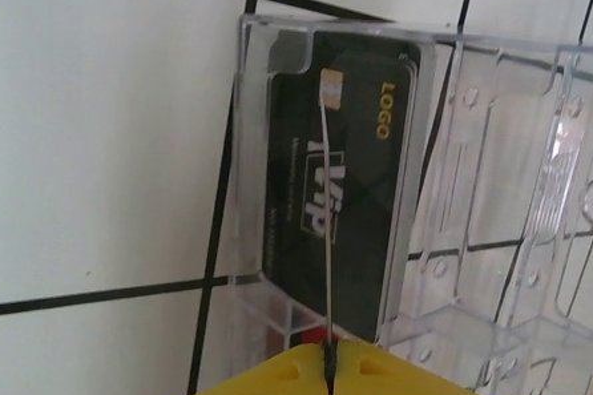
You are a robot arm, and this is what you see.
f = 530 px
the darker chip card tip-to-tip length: 85mm
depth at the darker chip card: 142mm
